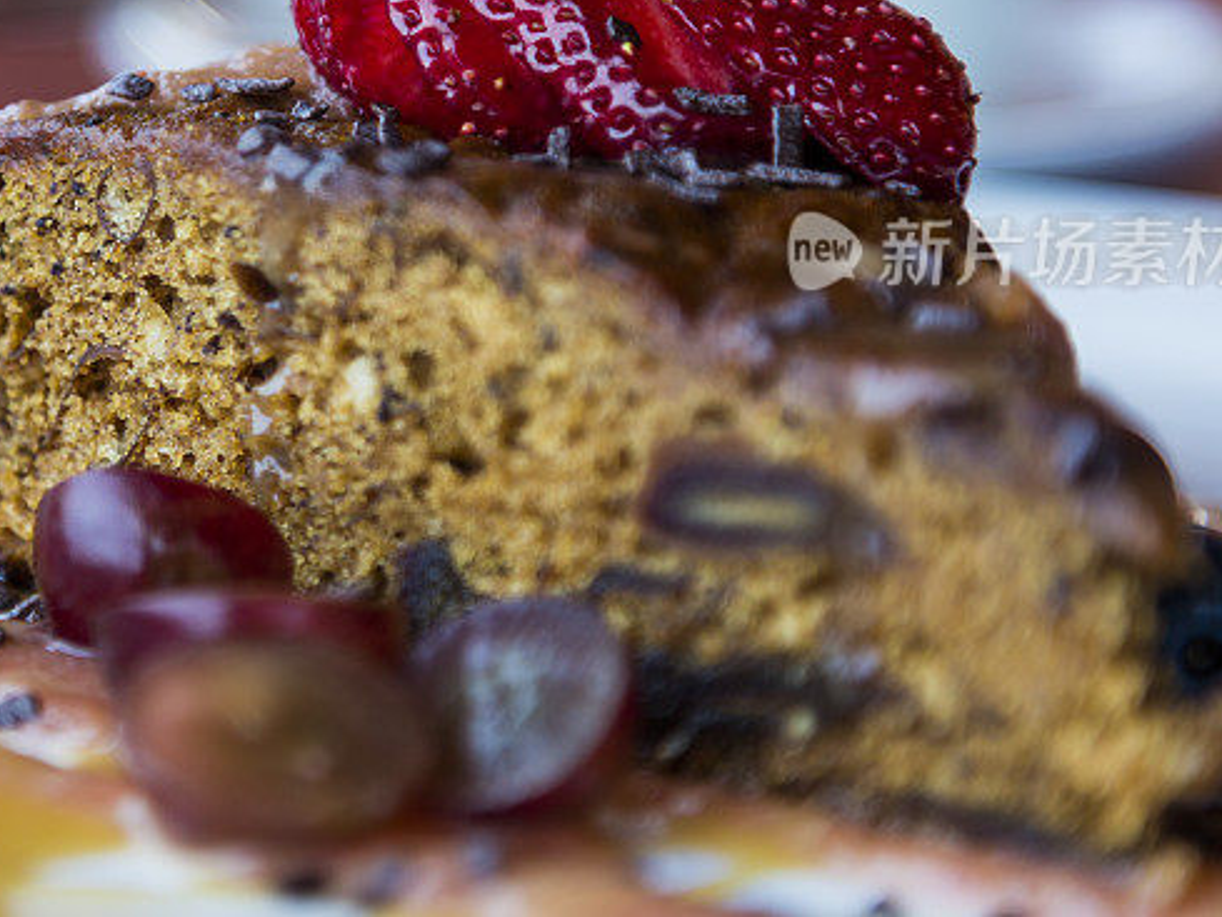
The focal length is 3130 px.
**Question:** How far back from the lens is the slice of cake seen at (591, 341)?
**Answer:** About 0.201m.

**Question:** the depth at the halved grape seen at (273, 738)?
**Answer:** The depth is 0.185m.

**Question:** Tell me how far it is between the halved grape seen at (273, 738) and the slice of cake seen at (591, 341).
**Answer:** Approximately 0.034m.

